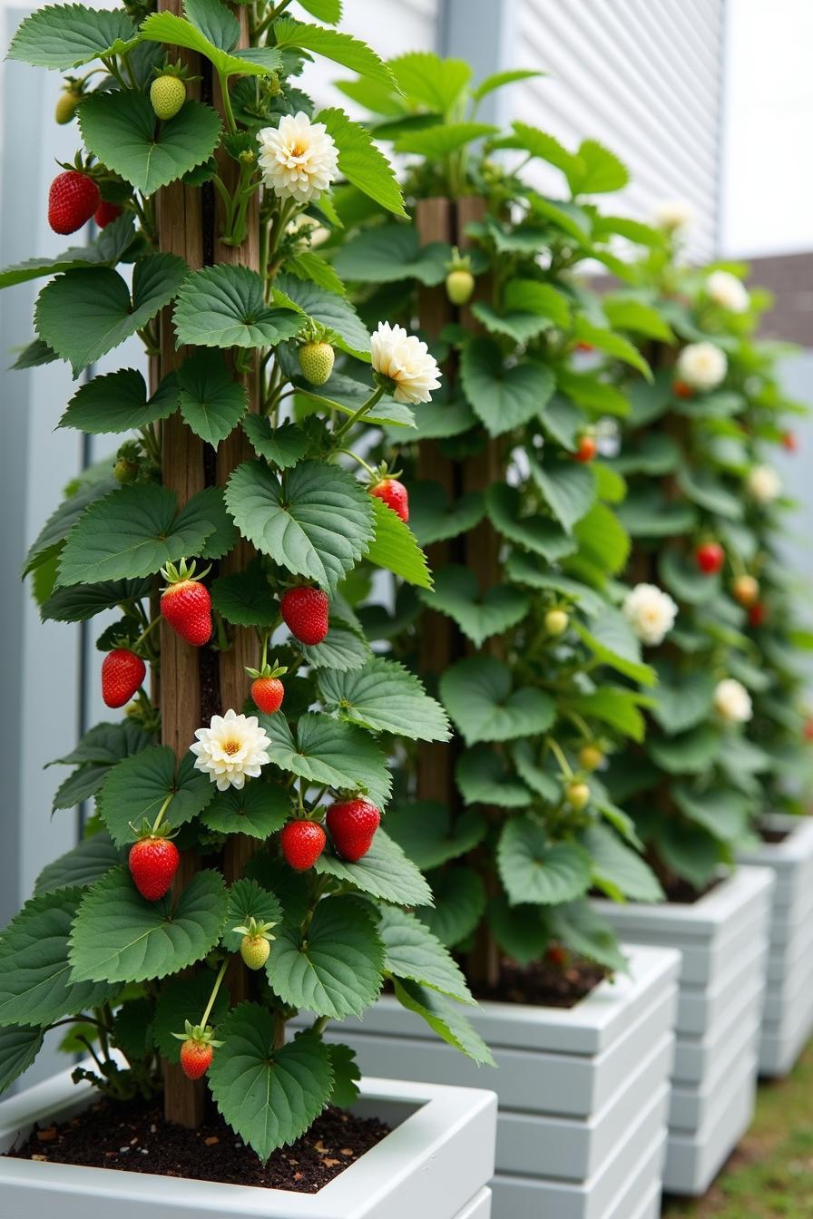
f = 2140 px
Tell me the distance between the green strawberry leaf at column 145, row 929 and the ripe red strawberry at column 187, row 603.
A) 0.12 m
B) 0.05 m
C) 0.08 m
D) 0.18 m
Answer: D
Grasp planning: width of the ripe red strawberry at column 187, row 603? Measure in m.
Answer: 0.03 m
Which one's further back, the green strawberry leaf at column 145, row 929 or the strawberry plant at column 511, row 521?
A) the green strawberry leaf
B) the strawberry plant
Answer: B
Is the ripe red strawberry at column 187, row 603 bigger than the white planter box at column 710, row 1014, or the other way around?
A) the white planter box
B) the ripe red strawberry
Answer: A
